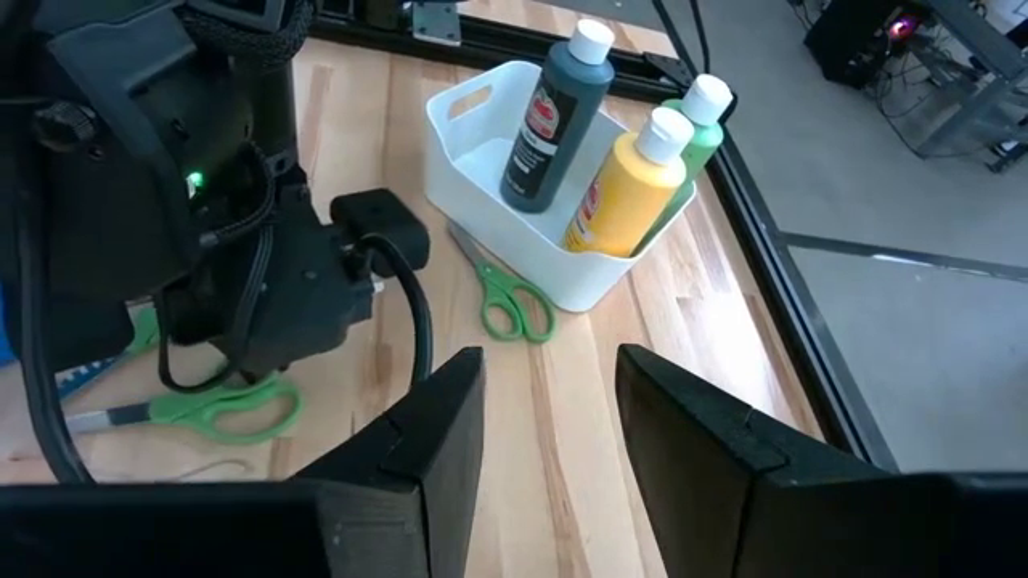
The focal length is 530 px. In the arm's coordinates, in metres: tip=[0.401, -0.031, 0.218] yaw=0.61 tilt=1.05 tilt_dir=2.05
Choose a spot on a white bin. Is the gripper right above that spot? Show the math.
White bin: pixel (481, 153)
Where the gripper would land: below the image
Offset right in the image ≈ 0.008 m
Offset up in the image ≈ 0.347 m
Image right, in the arm's axes = (cos(yaw), sin(yaw)) = (cos(0.61), sin(0.61)) = (0.820, 0.573)
Image up, in the arm's axes = (-sin(yaw), cos(yaw)) = (-0.573, 0.820)
Move = offset right * image right + offset up * image up = 0.008 * (0.820, 0.573) + 0.347 * (-0.573, 0.820) = (-0.192, 0.289) m
New position = tip + move = (0.401, -0.031) + (-0.192, 0.289) = (0.209, 0.258) m
Distance to move = sqrt((-0.192)^2 + 0.289^2) = 0.347 m
Lined up (within 0.02 m)? 0.347 >= 0.02, so no
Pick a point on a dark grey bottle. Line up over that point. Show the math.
Dark grey bottle: pixel (546, 111)
Where the gripper would land: below the image
Offset right in the image ≈ 0.042 m
Offset up in the image ≈ 0.285 m
Image right, in the arm's axes = (cos(yaw), sin(yaw)) = (cos(0.61), sin(0.61)) = (0.820, 0.573)
Image up, in the arm's axes = (-sin(yaw), cos(yaw)) = (-0.573, 0.820)
Move = offset right * image right + offset up * image up = 0.042 * (0.820, 0.573) + 0.285 * (-0.573, 0.820) = (-0.129, 0.258) m
New position = tip + move = (0.401, -0.031) + (-0.129, 0.258) = (0.272, 0.227) m
Distance to move = sqrt((-0.129)^2 + 0.258^2) = 0.288 m
Already lined up (within 0.02 m)? 0.288 >= 0.02, so no
